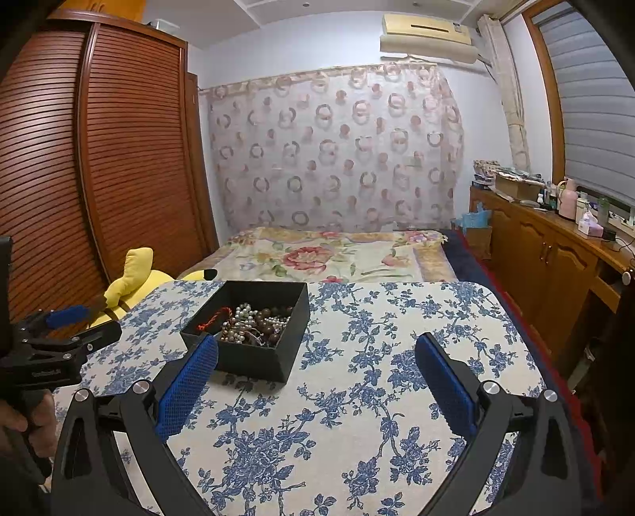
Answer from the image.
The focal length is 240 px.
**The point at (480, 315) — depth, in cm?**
29.9 centimetres

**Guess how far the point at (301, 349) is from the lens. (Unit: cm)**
29.6 centimetres

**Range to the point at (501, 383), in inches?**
7.6 inches

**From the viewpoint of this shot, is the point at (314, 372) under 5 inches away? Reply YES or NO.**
NO

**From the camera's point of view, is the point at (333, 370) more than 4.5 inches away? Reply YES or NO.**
YES

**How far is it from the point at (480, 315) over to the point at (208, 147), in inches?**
98.4 inches

